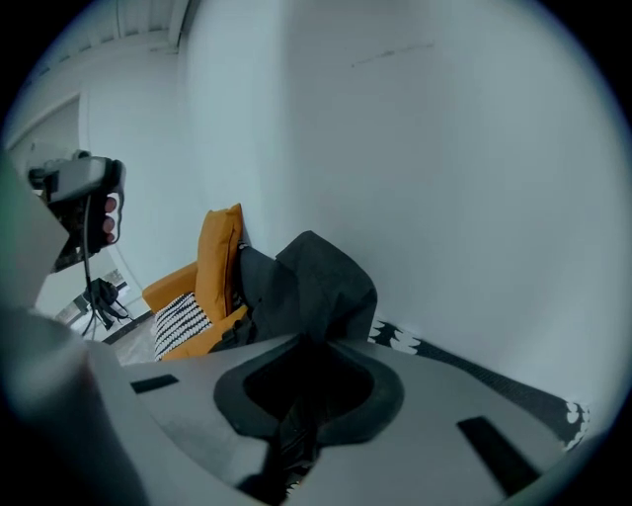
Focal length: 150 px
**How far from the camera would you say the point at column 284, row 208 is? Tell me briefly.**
0.313 m from the camera.

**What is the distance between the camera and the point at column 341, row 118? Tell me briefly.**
About 0.147 m from the camera.

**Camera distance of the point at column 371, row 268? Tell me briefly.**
0.217 m from the camera.

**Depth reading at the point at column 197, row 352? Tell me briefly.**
Depth: 0.343 m.

